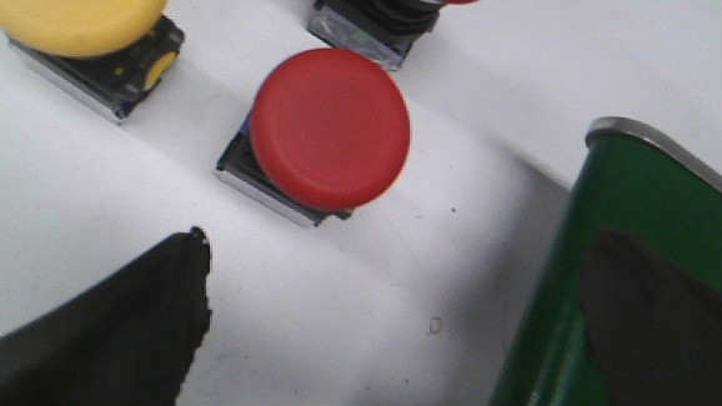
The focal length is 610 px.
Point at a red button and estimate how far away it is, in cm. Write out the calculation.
Position in the image: (329, 119)
Edge pixels: (273, 71), (388, 186)
Span in the image = sqrt((388 - 273)**2 + (186 - 71)**2) = 163 px
Actual span ~ 3.8 cm
Distance from the camera = focal length * actual span / span in the image = 610 * 3.8 / 163 = 14.2 cm
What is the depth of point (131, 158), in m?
0.195
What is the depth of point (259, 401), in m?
0.194
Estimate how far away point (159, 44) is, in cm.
16.7
